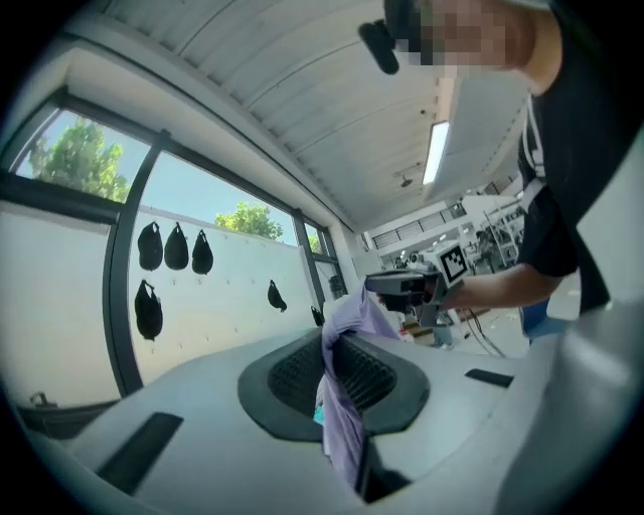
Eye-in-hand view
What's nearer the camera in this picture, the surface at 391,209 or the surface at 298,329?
the surface at 298,329

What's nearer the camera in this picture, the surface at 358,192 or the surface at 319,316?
the surface at 319,316

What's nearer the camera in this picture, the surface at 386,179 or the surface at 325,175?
the surface at 325,175

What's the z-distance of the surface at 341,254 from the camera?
approx. 9.0 feet

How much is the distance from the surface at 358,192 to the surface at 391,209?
approx. 4.7 feet

